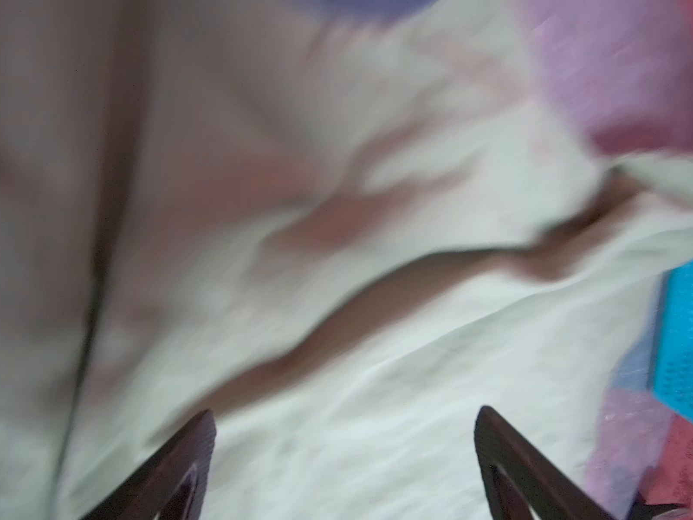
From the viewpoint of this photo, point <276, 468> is 6 inches away.
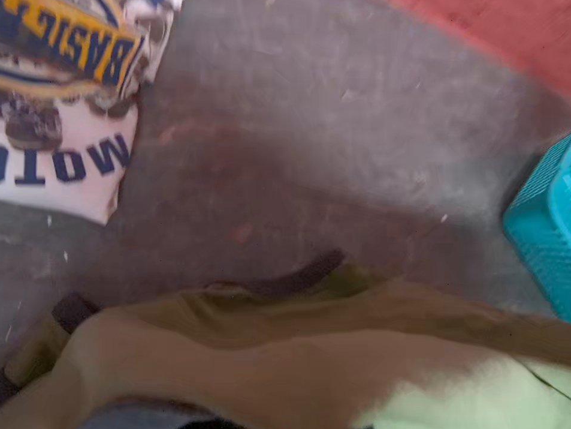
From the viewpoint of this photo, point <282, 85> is 18 inches away.
